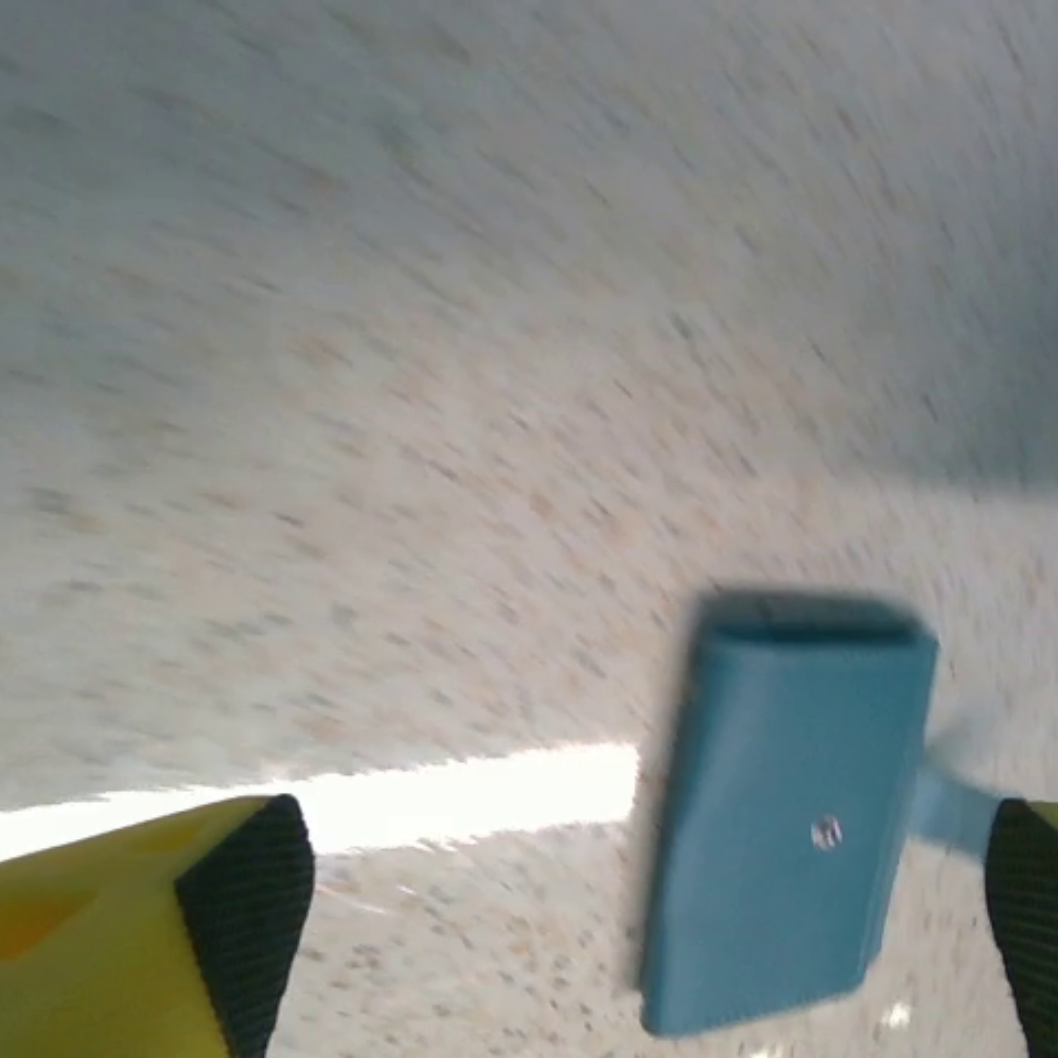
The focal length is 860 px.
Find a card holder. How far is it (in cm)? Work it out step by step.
Location: (790, 805)
Endpoints: (800, 1006), (855, 597)
Span in the image = sqrt((855 - 800)**2 + (1006 - 597)**2) = 413 px
Actual span ~ 11.4 cm
Depth = focal length * actual span / span in the image = 860 * 11.4 / 413 = 23.7 cm
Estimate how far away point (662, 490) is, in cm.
20.2
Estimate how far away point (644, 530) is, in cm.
20.1
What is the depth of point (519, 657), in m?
0.193
